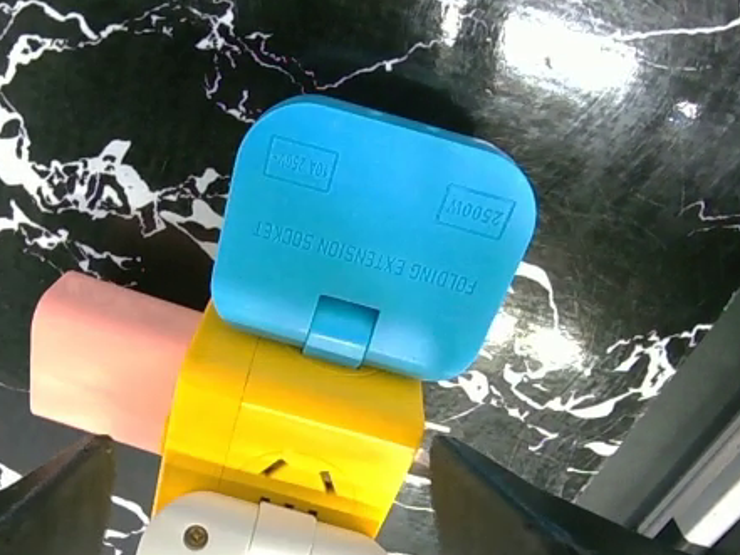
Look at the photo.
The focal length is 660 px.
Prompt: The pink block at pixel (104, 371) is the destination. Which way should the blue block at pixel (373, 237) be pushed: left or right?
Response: Left.

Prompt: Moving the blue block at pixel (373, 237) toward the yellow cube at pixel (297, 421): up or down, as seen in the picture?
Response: Down.

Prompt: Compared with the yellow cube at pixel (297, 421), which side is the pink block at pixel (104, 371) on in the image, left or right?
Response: Left.

